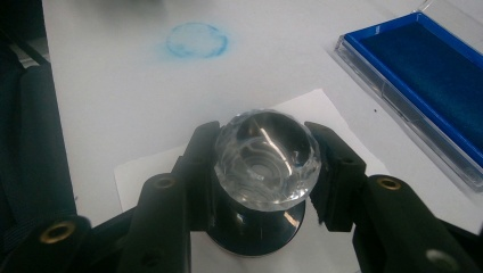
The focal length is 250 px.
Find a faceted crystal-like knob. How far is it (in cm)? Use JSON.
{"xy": [267, 167], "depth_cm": 8.4}
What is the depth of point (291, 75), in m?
0.186
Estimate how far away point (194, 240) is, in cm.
11.7
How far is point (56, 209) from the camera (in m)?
0.143
